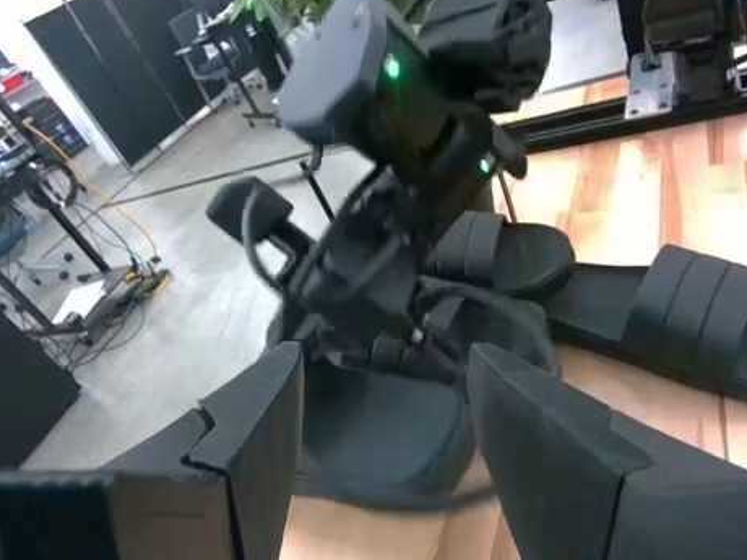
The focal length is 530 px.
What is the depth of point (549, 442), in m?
0.073
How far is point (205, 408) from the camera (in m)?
0.075
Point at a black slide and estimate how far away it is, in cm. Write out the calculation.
Pixel: (686, 317)
Opposite edges: (685, 383), (726, 262)
Span in the image = √((726 - 685)² + (383 - 262)²) = 128 px
True span ≈ 9.2 cm
Distance = focal length × true span / span in the image = 530 × 9.2 / 128 = 38.1 cm
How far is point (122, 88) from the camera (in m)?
5.068
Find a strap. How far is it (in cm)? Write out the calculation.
Pixel: (656, 291)
Opposite edges: (635, 354), (678, 247)
Span in the image = √((678 - 635)² + (354 - 247)²) = 115 px
True span ≈ 8.7 cm
Distance = focal length × true span / span in the image = 530 × 8.7 / 115 = 40.1 cm
